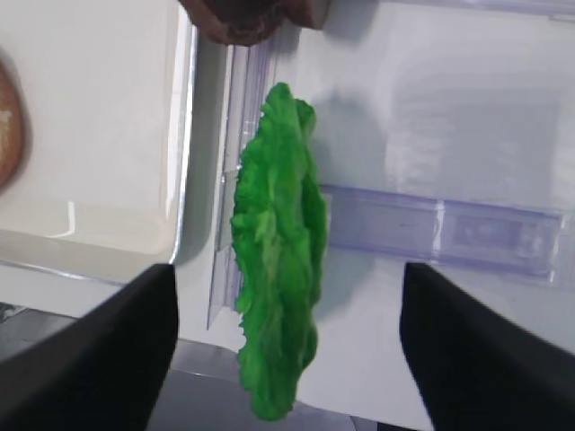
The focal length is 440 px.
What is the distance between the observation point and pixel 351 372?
0.246 m

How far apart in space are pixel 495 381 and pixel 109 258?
0.723ft

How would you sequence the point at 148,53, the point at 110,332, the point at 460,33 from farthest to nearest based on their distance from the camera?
the point at 148,53 → the point at 460,33 → the point at 110,332

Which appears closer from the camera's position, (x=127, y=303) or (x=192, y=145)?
(x=127, y=303)

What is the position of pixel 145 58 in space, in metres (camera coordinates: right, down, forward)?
(-0.077, -0.076, 0.233)

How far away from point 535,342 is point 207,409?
20.07 inches

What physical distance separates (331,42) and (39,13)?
0.159m

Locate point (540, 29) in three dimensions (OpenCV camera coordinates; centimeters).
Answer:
(11.6, -8.0, 20.5)

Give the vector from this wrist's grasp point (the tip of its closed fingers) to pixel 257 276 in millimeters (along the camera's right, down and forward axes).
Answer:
(-14, 8, 72)

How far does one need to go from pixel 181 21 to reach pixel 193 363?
0.414 meters

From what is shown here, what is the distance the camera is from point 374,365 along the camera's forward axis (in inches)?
9.60

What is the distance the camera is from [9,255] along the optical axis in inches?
9.63

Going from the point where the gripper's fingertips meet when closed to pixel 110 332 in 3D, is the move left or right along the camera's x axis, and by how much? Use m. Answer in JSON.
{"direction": "left", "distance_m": 0.033}

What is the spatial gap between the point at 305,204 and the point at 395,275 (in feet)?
0.378

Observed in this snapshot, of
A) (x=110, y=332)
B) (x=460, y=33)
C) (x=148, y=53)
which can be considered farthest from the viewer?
(x=148, y=53)

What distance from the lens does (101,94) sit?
0.240 m

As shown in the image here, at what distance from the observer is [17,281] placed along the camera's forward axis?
0.880 ft

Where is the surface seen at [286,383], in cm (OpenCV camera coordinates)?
(-0.1, 5.6, 13.5)

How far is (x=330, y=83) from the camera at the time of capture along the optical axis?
0.733 feet

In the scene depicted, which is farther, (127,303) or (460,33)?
(460,33)

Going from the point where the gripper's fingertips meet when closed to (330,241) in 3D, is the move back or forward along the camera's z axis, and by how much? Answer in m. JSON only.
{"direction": "forward", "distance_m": 0.113}

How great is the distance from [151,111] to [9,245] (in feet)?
0.370

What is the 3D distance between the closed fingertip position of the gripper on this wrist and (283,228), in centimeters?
2.0

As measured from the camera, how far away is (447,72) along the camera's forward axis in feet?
0.704

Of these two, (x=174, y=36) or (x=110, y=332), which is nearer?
(x=110, y=332)

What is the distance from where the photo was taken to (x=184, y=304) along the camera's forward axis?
25.6cm

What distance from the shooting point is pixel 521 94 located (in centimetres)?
21.1
